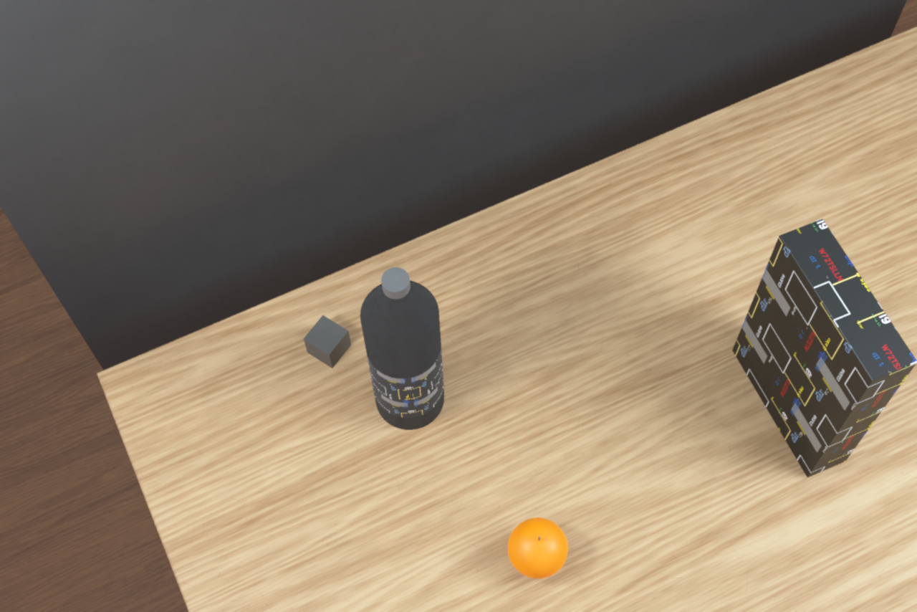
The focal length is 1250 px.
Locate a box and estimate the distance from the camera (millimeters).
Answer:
[819, 348], 1369 millimeters

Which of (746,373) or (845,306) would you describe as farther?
(746,373)

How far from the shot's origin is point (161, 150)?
1502 millimetres

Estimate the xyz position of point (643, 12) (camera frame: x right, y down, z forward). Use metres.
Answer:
(0.256, -0.405, 1.725)

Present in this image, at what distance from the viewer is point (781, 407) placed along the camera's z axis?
1.530m

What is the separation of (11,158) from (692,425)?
0.872 m

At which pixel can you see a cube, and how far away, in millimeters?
(327,341), 1587 millimeters

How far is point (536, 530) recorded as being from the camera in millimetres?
1444

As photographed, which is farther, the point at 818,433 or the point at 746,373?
the point at 746,373

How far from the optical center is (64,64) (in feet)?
4.315

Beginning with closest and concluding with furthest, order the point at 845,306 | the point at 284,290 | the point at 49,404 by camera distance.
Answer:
the point at 845,306 < the point at 284,290 < the point at 49,404

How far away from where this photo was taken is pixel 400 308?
1.338 metres

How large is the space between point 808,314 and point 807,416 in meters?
0.158

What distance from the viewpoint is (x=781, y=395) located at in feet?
4.984

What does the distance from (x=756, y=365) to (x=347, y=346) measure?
520 mm

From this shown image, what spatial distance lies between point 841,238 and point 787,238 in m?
0.371

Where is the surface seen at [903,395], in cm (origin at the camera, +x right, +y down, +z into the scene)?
(56.5, 11.4, 158.5)

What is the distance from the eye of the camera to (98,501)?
2.406m

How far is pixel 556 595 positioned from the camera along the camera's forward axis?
147.3 cm
